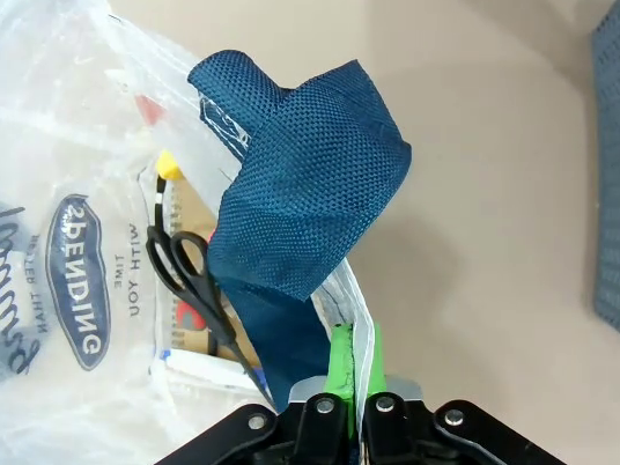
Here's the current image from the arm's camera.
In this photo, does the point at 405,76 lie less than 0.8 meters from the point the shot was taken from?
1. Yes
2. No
1. Yes
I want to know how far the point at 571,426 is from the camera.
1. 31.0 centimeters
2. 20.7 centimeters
1. 31.0 centimeters
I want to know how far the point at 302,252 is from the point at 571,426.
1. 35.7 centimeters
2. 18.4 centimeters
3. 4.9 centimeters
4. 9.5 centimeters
1. 35.7 centimeters
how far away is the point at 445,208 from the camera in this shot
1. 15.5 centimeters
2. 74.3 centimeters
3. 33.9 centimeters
3. 33.9 centimeters
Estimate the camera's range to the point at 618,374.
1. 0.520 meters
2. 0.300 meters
2. 0.300 meters
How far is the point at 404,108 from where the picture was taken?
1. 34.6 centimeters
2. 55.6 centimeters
1. 34.6 centimeters
